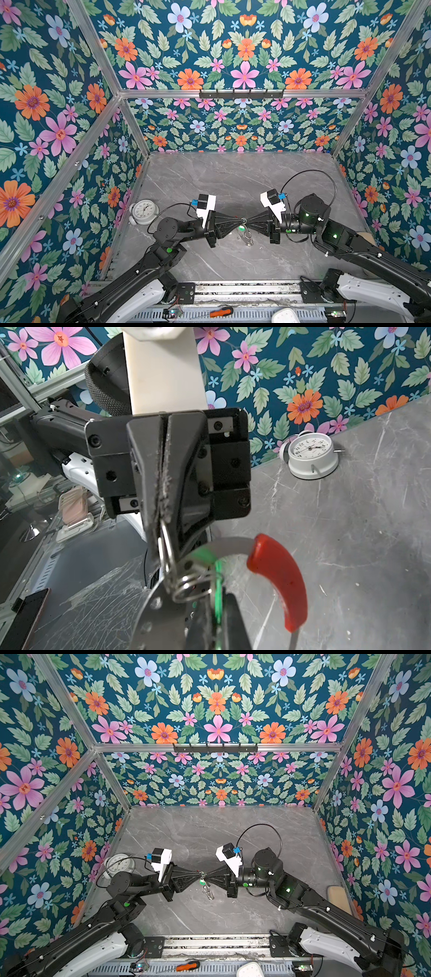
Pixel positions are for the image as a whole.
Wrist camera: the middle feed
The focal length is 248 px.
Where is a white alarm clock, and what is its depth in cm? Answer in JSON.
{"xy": [311, 456], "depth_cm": 58.4}
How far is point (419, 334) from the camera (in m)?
0.656
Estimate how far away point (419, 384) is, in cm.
72.6
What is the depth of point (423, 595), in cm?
34.3
